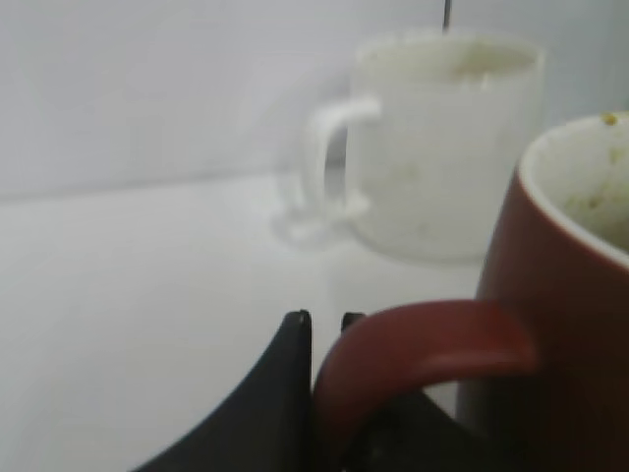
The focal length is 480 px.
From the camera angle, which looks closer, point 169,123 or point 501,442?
point 501,442

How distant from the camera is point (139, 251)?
0.24 meters

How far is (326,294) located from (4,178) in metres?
0.20

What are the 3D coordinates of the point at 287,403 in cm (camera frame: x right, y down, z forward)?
(-0.4, 2.9, 7.8)

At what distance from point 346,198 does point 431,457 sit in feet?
0.55

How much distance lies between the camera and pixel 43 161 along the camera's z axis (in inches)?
10.79

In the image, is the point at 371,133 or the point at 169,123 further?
the point at 169,123

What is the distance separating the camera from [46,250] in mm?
240

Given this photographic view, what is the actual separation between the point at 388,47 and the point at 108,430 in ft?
0.65

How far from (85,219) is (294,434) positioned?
0.23 m

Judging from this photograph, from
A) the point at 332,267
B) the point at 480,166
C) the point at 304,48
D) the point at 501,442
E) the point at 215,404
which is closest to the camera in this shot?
the point at 501,442

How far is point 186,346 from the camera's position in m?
0.18

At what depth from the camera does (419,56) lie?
0.24m

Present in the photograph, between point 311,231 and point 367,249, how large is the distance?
0.104ft

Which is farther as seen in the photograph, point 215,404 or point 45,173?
point 45,173

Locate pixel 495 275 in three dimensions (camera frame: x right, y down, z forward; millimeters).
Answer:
(32, 10, 86)

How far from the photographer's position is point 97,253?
237 millimetres

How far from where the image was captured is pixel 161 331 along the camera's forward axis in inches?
7.52

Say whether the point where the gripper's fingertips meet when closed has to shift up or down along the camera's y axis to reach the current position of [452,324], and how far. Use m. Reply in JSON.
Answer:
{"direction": "up", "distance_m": 0.019}

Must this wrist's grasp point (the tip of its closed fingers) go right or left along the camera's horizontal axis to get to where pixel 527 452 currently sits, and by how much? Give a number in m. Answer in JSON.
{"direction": "right", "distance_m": 0.033}

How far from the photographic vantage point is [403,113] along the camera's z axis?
0.623ft

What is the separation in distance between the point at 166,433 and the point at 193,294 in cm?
6.6

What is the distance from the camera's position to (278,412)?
2.95 inches

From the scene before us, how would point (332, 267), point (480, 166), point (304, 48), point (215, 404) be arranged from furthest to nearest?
1. point (304, 48)
2. point (332, 267)
3. point (480, 166)
4. point (215, 404)

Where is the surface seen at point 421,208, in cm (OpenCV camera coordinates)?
(4.6, -0.5, 20.7)

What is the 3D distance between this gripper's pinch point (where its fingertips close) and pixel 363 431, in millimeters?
47

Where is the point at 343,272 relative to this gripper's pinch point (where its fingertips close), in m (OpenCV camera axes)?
(0.010, -0.011, 0.099)
